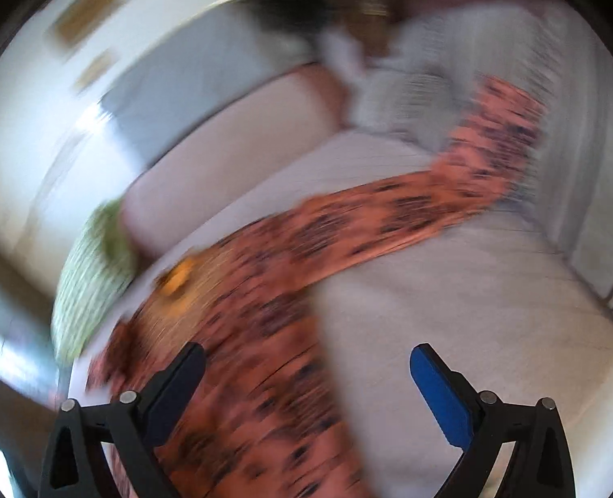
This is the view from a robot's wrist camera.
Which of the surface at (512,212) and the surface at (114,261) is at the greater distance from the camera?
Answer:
surface at (114,261)
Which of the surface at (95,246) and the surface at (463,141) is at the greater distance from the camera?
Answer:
surface at (95,246)
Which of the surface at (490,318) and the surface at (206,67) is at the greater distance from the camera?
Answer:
surface at (206,67)
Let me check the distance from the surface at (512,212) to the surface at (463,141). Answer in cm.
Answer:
13
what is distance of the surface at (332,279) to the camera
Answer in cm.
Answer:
28
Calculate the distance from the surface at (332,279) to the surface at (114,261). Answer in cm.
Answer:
68
